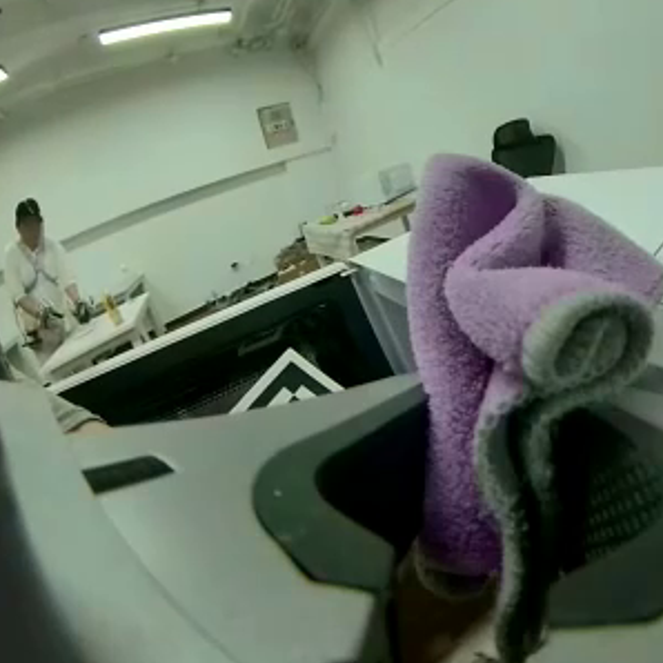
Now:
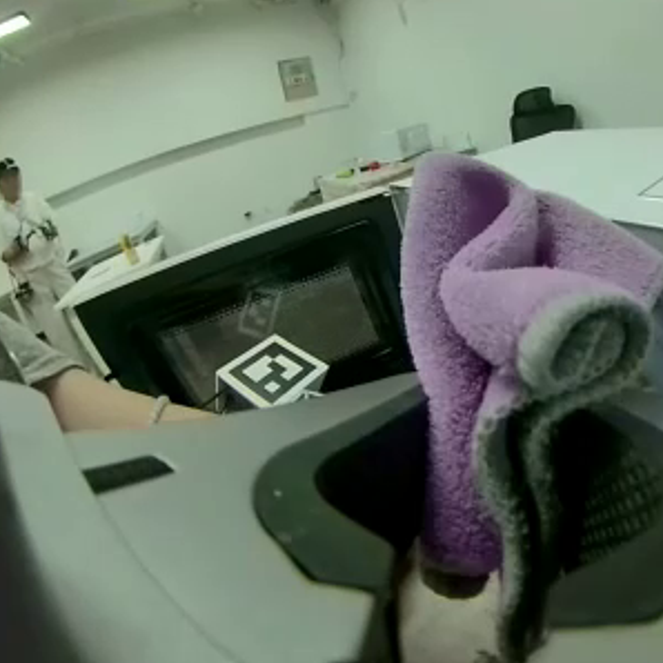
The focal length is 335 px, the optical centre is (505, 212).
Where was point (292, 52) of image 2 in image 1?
[271, 98]
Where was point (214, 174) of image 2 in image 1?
[198, 225]
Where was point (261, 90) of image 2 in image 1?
[242, 137]
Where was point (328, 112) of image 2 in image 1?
[309, 157]
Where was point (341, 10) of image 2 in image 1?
[317, 54]
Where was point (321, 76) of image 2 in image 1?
[301, 121]
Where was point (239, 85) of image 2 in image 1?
[220, 134]
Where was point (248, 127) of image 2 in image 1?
[230, 177]
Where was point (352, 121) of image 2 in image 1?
[335, 164]
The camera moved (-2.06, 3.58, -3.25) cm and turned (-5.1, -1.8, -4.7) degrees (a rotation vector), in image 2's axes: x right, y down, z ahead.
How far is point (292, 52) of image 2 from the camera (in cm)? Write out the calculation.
Match in image 1: (271, 98)
Lens distortion: too large to triangulate
Estimated depth: about 383.5 cm
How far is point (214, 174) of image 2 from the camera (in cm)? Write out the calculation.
Match in image 1: (198, 225)
Lens distortion: too large to triangulate
Estimated depth: about 338.3 cm
